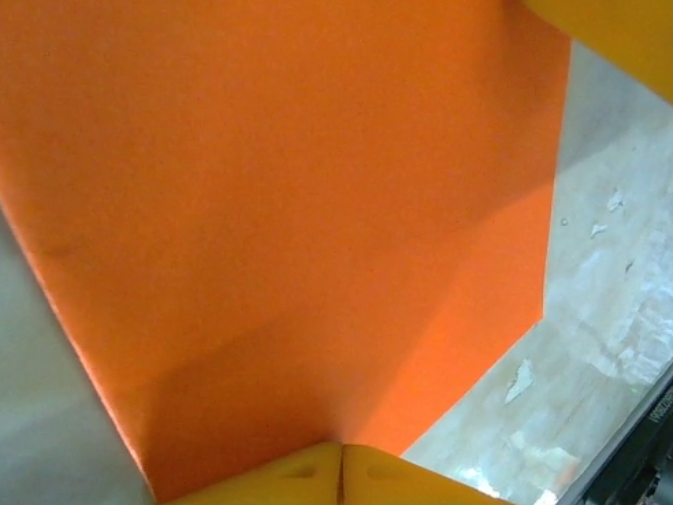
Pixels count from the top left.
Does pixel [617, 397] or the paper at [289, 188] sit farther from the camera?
pixel [617, 397]

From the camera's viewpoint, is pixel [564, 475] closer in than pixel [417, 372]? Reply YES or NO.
NO

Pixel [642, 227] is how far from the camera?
179 mm

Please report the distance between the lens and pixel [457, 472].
135 mm

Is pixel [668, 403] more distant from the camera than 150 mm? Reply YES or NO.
YES

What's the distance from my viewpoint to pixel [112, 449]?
61 mm

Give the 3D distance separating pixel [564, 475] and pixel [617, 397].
50 mm

